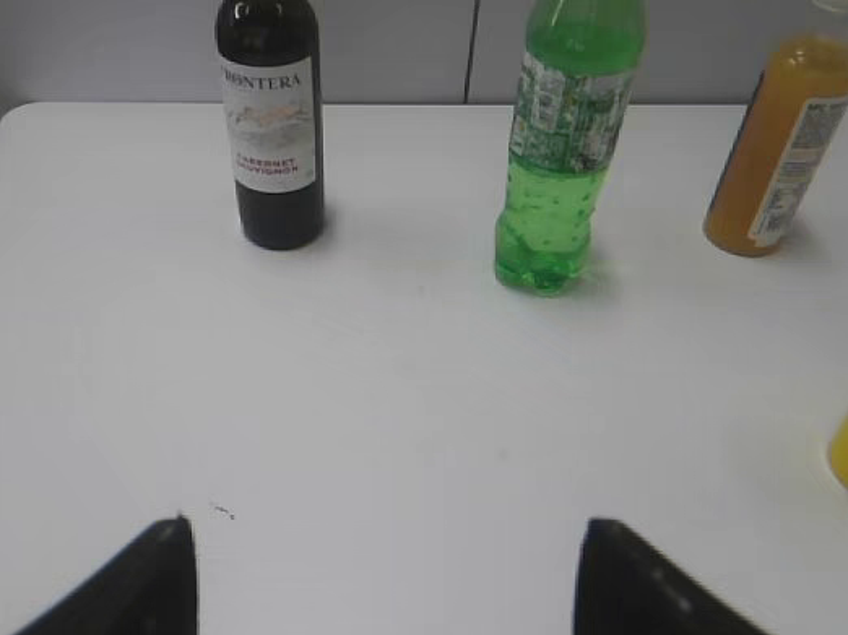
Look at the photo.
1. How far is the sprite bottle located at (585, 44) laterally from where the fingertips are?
The lateral offset of the sprite bottle located at (585, 44) from the gripper fingertips is 10.4 centimetres to the right.
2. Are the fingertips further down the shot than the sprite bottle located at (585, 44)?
Yes.
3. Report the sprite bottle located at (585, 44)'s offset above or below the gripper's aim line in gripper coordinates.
For the arm to point straight at the sprite bottle located at (585, 44), its up/down shift in the gripper frame is 8.3 centimetres up.
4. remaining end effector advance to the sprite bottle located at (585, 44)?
Only counting the approach direction, the sprite bottle located at (585, 44) is forward of the fingertip plane by 33.3 centimetres.
